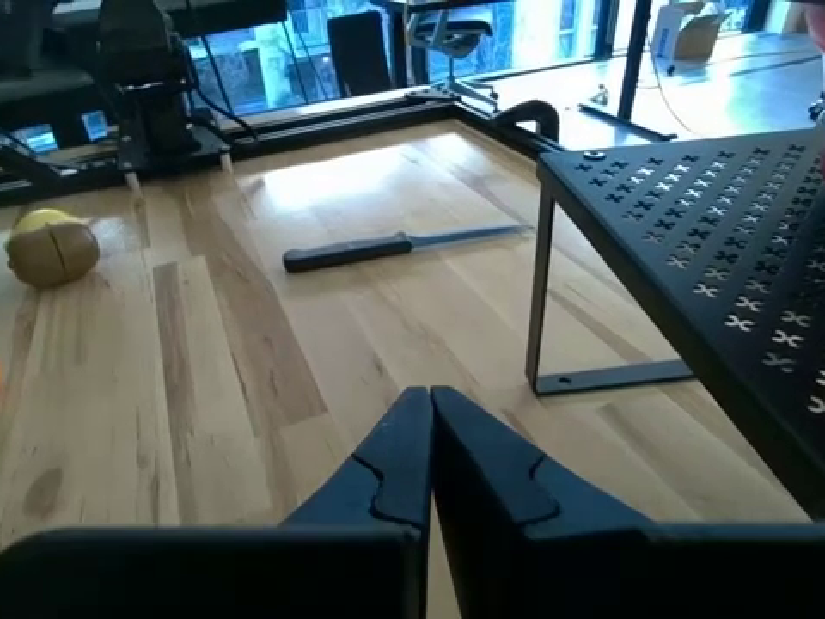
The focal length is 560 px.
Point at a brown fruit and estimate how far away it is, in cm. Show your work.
Pixel: (54, 251)
Opposite edges: (46, 226), (61, 285)
Apparent span = √((61 − 46)² + (285 − 226)²) = 61 px
Physical span ≈ 4.8 cm
Distance from the camera = focal length × physical span / apparent span = 560 × 4.8 / 61 = 44.1 cm
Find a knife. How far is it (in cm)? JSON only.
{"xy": [348, 251], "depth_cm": 45.6}
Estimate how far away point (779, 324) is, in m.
0.14
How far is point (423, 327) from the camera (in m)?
0.38
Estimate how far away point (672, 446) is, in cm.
28.4
